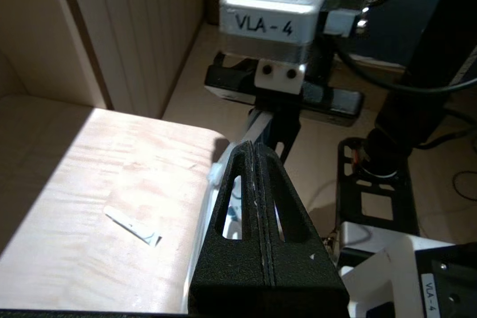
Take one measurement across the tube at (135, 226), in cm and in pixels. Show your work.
Real size: about 7.4 cm
Opposite edges: (106, 207), (157, 241)
Size in the image = sqrt((157 - 106)^2 + (241 - 207)^2) = 61 px
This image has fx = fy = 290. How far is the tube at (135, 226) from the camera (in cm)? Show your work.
Distance from the camera = focal length * real size / size in the image = 290 * 7.4 / 61 = 35.2 cm
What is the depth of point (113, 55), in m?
0.80
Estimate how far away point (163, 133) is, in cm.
42.0
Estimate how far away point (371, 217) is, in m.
0.57
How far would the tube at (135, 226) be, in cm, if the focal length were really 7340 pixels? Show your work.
Distance from the camera = focal length * real size / size in the image = 7340 * 7.4 / 61 = 890.4 cm
